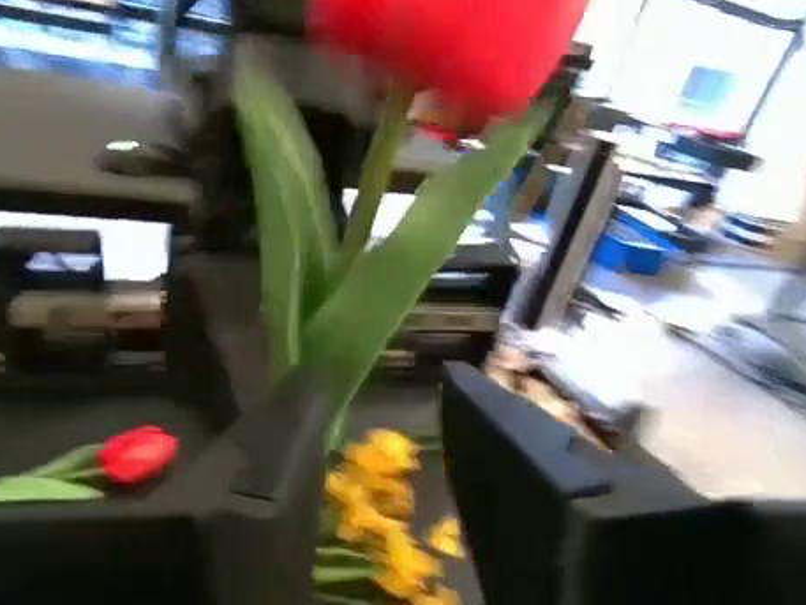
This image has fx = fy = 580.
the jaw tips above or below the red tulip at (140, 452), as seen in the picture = above
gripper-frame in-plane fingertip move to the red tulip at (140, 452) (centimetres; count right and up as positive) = [-15.8, -20.4]
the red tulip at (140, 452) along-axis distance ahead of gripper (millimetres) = 255
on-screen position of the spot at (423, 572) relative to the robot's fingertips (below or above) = below
